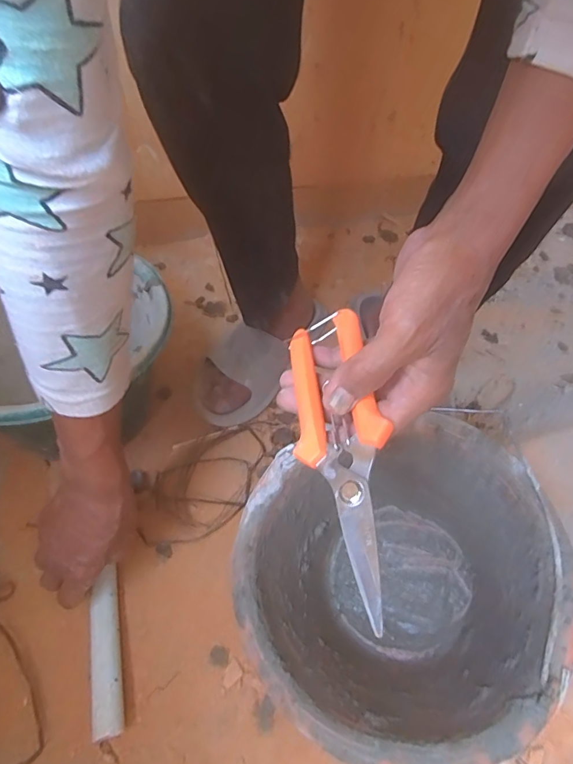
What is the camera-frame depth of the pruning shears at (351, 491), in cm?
26.2
